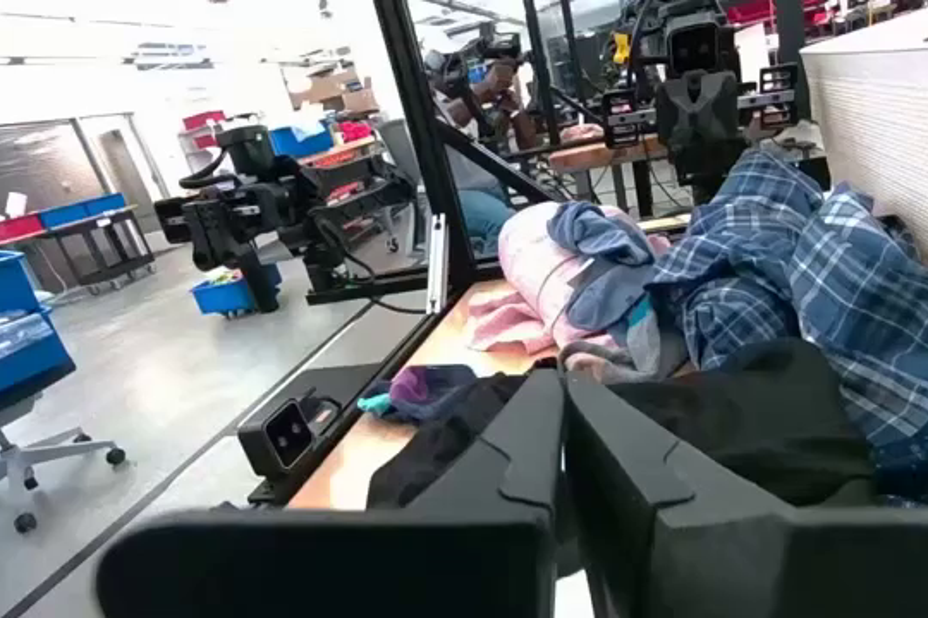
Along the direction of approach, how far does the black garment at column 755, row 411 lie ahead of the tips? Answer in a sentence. I'd say 17.2 centimeters.
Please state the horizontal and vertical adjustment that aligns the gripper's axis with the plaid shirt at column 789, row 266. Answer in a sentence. To line the gripper up with the plaid shirt at column 789, row 266 in its own frame, it should move 18.6 centimeters to the right and 5.4 centimeters down.
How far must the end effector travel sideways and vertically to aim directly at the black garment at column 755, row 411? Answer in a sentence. I'd say 12.4 centimeters to the right and 10.5 centimeters down.
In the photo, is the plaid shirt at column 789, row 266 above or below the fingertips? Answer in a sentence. The plaid shirt at column 789, row 266 appears above the fingertips in the photo.
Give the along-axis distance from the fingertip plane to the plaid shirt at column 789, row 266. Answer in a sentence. It's 28.3 centimeters.
